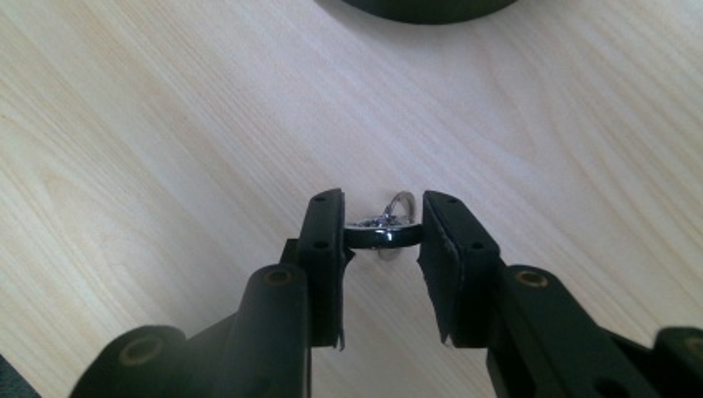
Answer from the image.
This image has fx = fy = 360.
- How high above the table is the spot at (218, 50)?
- It's 0.000 m up.
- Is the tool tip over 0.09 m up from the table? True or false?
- False.
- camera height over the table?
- The camera is at 0.164 m.
